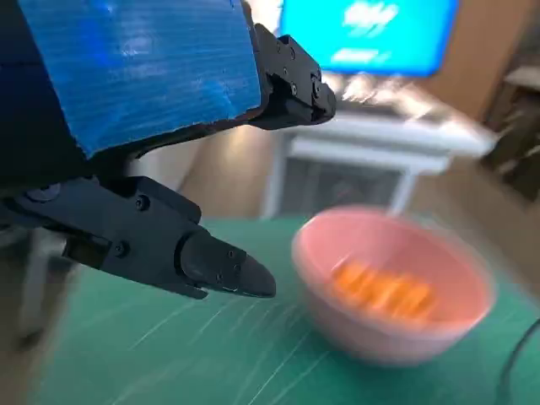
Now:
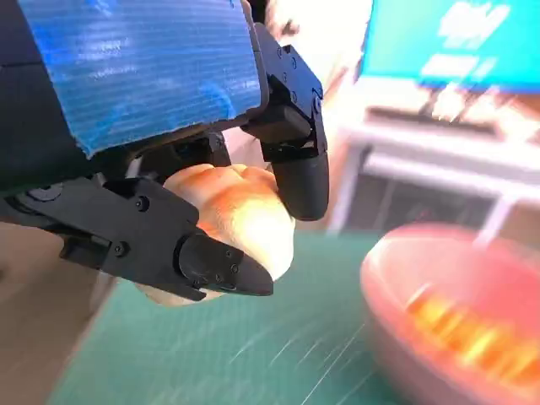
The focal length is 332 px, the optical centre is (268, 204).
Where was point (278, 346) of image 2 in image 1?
[230, 323]
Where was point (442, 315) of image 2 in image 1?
[359, 276]
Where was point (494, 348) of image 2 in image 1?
[396, 295]
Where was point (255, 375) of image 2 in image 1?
[213, 351]
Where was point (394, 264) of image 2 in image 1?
[320, 240]
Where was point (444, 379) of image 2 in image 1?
[360, 323]
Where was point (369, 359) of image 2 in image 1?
[307, 321]
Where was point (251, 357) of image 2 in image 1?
[207, 336]
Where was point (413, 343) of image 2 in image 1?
[337, 301]
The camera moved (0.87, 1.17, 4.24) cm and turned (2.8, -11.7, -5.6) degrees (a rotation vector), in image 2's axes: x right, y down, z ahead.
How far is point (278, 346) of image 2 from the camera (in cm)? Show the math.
Same point in image 1: (230, 323)
Lens distortion: small
Without the rotation = (230, 323) rotated by (-2.8, 11.7, 5.6) degrees = (285, 340)
Disparity in x = 285 - 278 = 7 px, too small to triangulate
Depth by eye ≈ 30.9 cm
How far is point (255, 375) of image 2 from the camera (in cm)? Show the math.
Same point in image 1: (213, 351)
Lens distortion: small
Without the rotation = (213, 351) rotated by (-2.8, 11.7, 5.6) degrees = (266, 365)
Disparity in x = 266 - 255 = 11 px
Pixels from centre = 266 - 268 = -2 px
Depth = (focal length · move right - pixels from centre · move ahead) / disparity = (332 · 0.87 - (-2) · 4.24) / 11 = (288.84 - (-8.48)) / 11 = 297.32 / 11 = 27.0 cm
